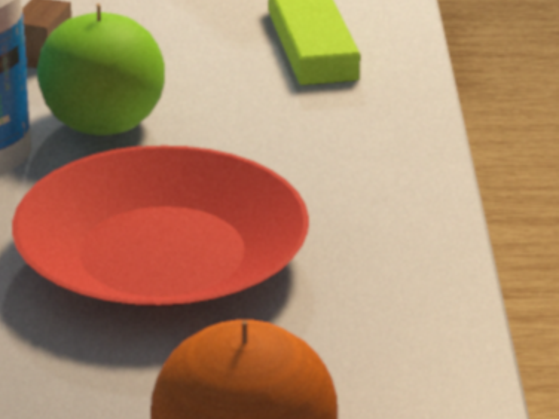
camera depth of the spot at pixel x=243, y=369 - 0.77 m
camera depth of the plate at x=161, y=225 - 0.99 m
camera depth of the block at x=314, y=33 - 1.15 m
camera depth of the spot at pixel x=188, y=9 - 1.22 m
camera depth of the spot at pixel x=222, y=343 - 0.78 m
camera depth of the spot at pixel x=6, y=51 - 1.01 m
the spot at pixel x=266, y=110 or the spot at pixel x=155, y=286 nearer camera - the spot at pixel x=155, y=286
